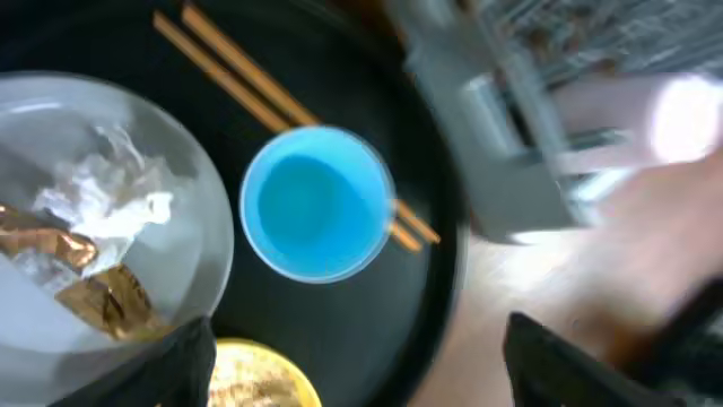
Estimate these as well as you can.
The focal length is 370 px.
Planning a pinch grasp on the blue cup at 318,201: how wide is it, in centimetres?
8.5cm

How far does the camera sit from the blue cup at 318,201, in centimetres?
23.4cm

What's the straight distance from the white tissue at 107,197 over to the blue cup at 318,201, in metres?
0.145m

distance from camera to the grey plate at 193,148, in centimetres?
25.7cm

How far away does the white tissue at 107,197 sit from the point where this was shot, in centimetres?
24.7cm

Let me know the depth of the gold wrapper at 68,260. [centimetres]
23.5cm

